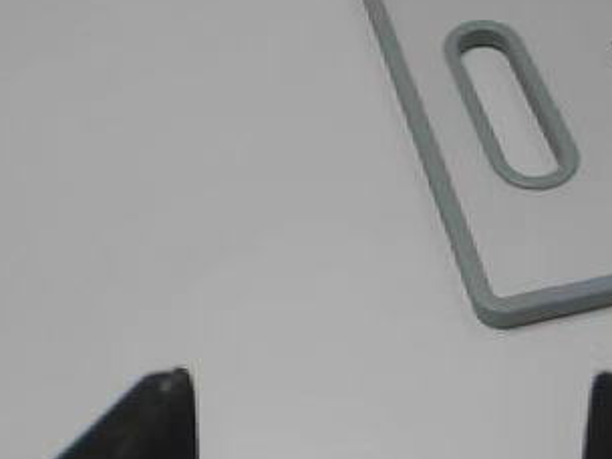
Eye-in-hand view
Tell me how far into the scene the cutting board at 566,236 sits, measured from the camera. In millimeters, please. Roughly 405mm.
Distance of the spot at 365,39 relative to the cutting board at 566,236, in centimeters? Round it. Roughly 16cm.
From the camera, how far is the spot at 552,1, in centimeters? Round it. Roughly 49cm.
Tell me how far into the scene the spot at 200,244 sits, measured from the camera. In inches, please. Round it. Roughly 17in.
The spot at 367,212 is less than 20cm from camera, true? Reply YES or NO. NO.
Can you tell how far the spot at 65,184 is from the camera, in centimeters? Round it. Roughly 46cm.
